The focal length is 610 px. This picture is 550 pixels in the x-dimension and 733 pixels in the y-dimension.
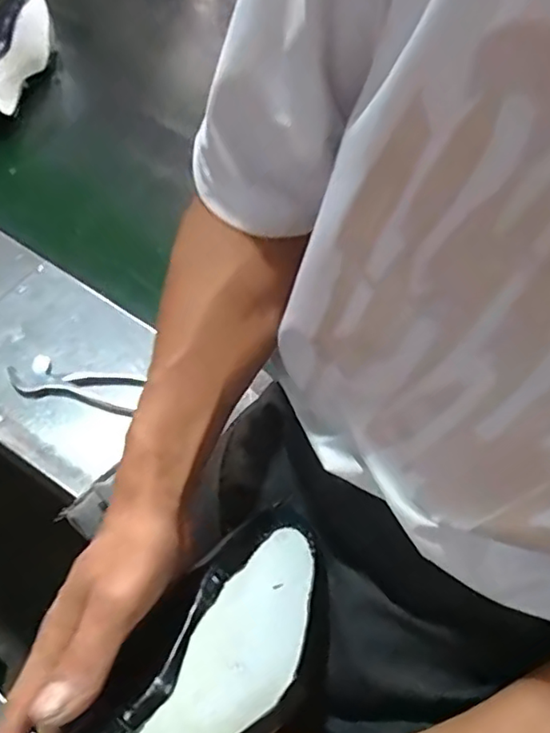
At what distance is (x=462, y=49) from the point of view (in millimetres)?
244

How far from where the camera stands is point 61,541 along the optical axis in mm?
1377

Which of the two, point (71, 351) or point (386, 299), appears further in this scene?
point (71, 351)

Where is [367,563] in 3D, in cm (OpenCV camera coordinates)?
(6.4, 13.6, 40.2)

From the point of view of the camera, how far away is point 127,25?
1515 mm

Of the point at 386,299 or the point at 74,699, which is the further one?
the point at 386,299

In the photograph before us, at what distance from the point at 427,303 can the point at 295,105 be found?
12.5cm

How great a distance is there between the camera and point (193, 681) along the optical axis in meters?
0.30

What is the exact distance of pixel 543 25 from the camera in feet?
0.74

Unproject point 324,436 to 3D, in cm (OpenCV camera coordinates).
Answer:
(3.1, 4.7, 38.9)

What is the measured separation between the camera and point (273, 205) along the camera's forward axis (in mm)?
379

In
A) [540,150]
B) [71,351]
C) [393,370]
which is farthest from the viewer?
[71,351]

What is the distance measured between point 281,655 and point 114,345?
48.9 centimetres

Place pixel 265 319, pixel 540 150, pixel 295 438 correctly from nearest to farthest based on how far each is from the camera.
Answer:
pixel 540 150, pixel 265 319, pixel 295 438

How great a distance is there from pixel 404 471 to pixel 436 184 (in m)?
0.15

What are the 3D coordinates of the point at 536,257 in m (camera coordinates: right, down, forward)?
(0.100, -0.038, 0.259)

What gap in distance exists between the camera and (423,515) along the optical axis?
1.128ft

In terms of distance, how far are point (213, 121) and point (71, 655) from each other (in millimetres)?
291

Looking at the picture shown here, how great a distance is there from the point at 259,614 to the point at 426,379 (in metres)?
0.17

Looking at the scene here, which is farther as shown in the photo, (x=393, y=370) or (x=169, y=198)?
(x=169, y=198)

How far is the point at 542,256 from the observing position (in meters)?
0.26

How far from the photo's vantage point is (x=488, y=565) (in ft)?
1.13
